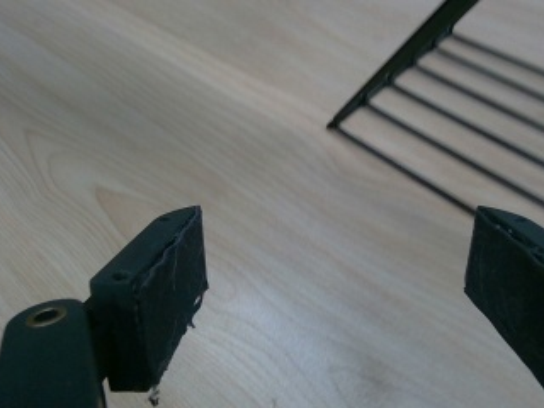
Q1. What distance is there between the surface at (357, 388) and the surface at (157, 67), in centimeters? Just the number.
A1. 24.7

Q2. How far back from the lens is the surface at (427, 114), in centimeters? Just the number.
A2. 23.9

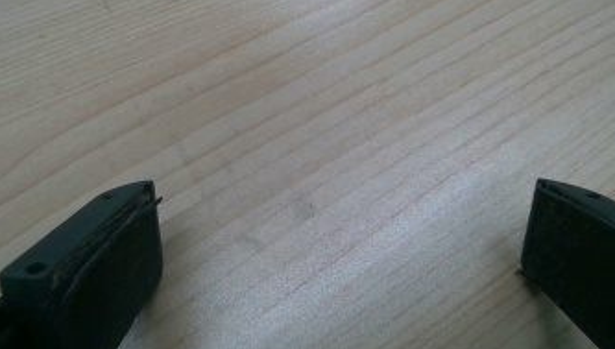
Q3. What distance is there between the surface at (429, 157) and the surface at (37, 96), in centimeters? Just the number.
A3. 12.2

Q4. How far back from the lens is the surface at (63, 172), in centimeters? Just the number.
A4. 11.2

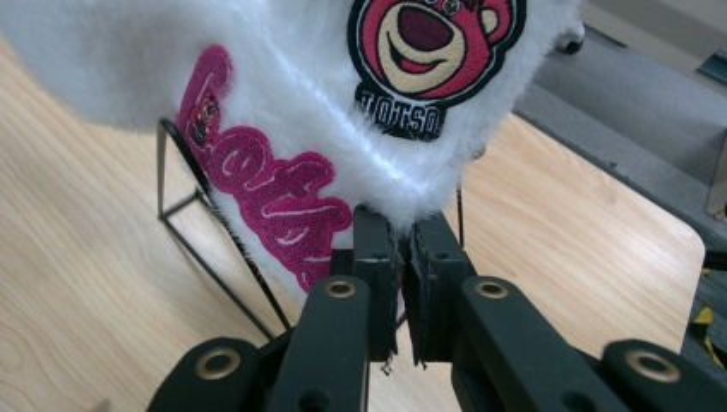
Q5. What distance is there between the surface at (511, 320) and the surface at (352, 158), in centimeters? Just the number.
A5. 5.6

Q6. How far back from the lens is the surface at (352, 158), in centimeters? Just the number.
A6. 9.9

